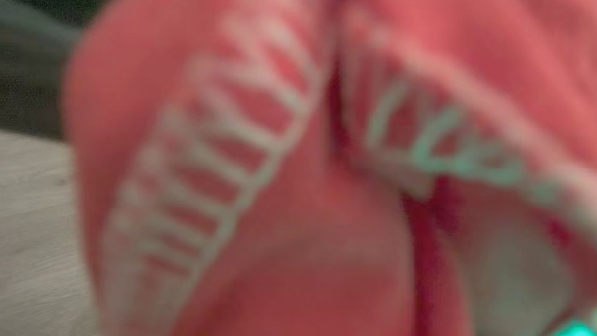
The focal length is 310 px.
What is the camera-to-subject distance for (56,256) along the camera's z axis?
547mm

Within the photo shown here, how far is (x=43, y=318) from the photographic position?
1.591 ft

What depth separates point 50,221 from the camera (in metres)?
0.581

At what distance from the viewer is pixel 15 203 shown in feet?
1.887

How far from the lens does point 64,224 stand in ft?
1.920

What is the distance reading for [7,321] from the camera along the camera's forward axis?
464mm

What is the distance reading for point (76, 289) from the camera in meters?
0.526
